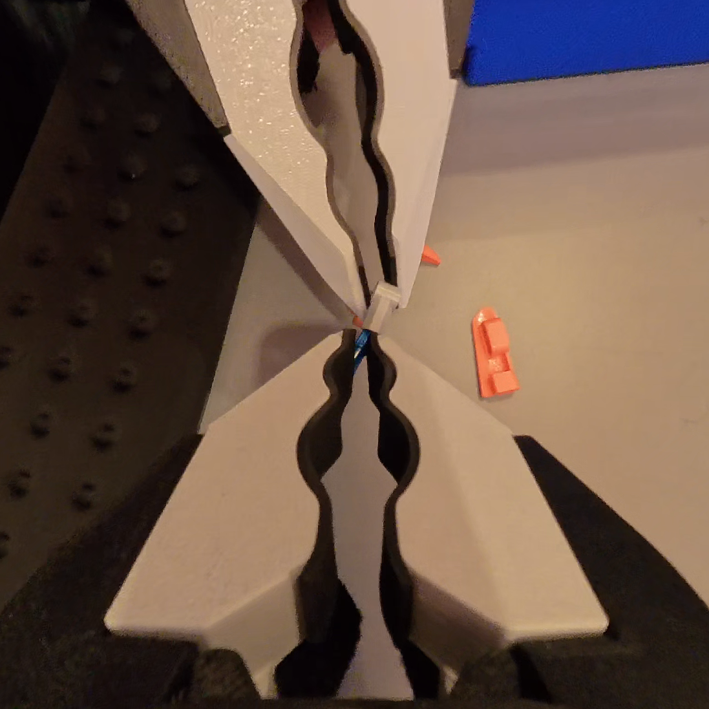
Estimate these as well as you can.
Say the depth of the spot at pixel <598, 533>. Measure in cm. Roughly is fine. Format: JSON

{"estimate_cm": 7}

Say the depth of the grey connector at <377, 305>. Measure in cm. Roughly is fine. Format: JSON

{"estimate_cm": 15}

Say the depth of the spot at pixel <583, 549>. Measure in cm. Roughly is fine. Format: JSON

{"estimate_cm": 7}

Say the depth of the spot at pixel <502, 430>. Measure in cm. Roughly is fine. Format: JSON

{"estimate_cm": 9}

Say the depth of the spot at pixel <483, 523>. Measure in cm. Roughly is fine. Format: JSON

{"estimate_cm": 8}

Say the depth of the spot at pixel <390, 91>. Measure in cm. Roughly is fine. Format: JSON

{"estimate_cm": 14}

